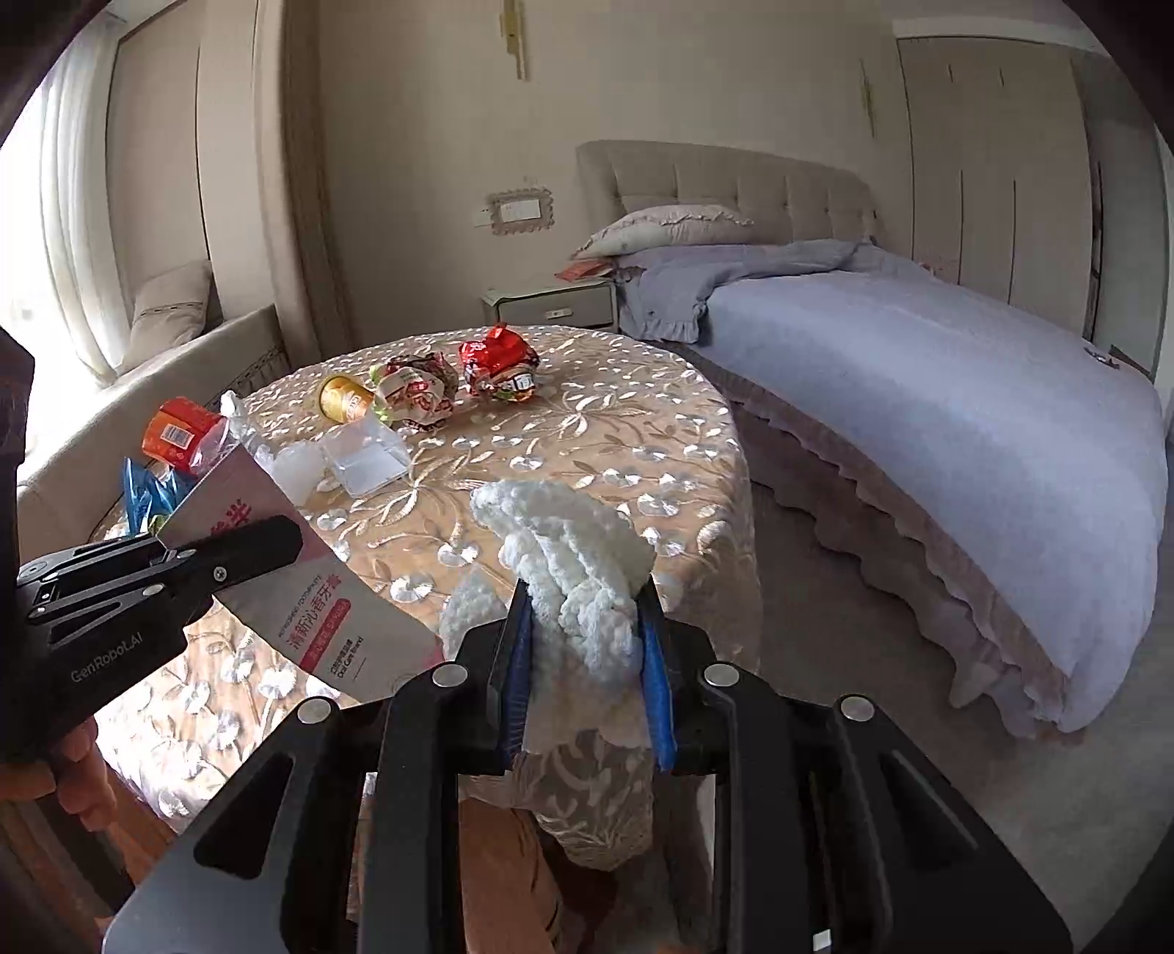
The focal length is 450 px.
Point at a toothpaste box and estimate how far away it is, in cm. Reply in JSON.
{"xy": [312, 607], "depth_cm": 14.5}
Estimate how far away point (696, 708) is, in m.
0.073
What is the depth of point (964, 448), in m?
0.519
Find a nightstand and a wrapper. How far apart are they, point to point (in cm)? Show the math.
Nightstand: at (585, 303), depth ≈ 162.1 cm
Wrapper: at (499, 365), depth ≈ 40.9 cm
Offset in the image plane ≈ 57.3 cm
Depth offset = 162.1 - 40.9 = 121.2 cm
Distance = sqrt(offset in the image plane^2 + depth offset^2) = sqrt(57.3^2 + 121.2^2) = 134.1 cm
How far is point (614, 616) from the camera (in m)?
0.098
